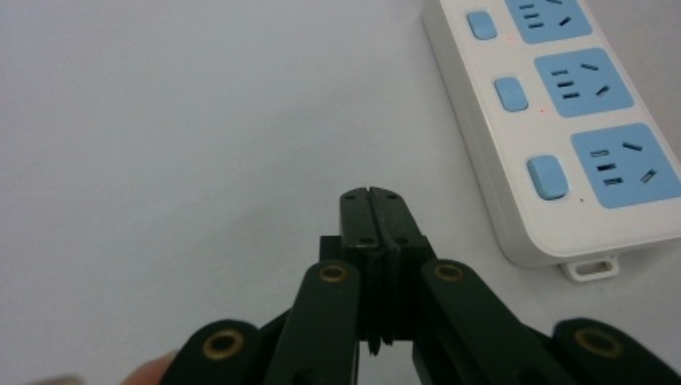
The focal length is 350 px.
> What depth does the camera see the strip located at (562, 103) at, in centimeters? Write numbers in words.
Fifteen centimetres.
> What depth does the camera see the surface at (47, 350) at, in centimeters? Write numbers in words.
Fifteen centimetres.
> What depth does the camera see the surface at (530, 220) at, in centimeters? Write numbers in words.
Fourteen centimetres.
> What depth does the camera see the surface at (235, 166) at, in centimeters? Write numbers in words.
Eighteen centimetres.
